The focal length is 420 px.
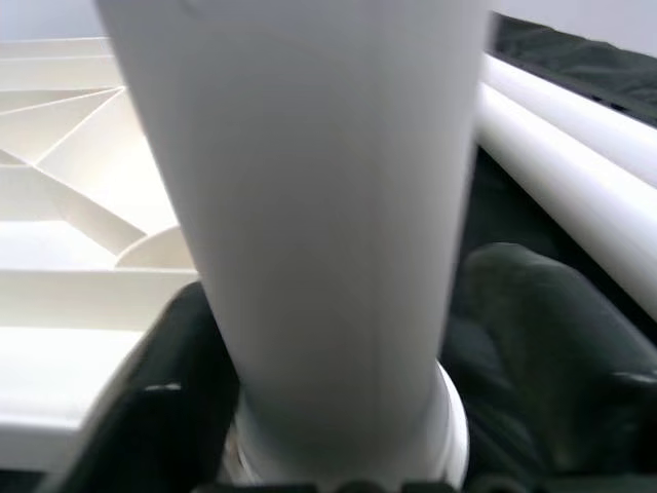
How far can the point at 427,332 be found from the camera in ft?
0.218

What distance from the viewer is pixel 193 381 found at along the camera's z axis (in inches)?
2.38

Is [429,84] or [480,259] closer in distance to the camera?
[429,84]

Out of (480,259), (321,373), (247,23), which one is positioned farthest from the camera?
(480,259)

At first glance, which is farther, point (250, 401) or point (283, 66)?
point (250, 401)

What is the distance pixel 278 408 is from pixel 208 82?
5.1cm

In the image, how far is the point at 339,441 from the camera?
69 millimetres

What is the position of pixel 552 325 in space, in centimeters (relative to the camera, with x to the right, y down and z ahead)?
(3.5, 1.3, 6.5)

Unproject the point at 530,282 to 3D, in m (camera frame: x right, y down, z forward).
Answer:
(0.035, 0.007, 0.073)

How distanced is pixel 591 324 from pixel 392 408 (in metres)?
0.033

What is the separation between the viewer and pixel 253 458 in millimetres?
80

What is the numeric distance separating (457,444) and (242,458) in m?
0.044

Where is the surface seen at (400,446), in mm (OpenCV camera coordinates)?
(13, 36, 73)

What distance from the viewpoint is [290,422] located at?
6.9 centimetres

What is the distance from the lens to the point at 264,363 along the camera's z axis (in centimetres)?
6.2

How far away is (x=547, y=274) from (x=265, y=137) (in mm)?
56

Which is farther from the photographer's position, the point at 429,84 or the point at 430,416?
the point at 430,416

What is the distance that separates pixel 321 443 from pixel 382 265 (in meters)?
0.036

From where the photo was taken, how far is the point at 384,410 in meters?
0.066

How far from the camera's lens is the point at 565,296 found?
2.63 inches

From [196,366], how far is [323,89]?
4.4 centimetres

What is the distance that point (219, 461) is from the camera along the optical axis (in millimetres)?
66

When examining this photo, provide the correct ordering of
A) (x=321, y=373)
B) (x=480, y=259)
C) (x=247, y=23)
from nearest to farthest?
(x=247, y=23), (x=321, y=373), (x=480, y=259)
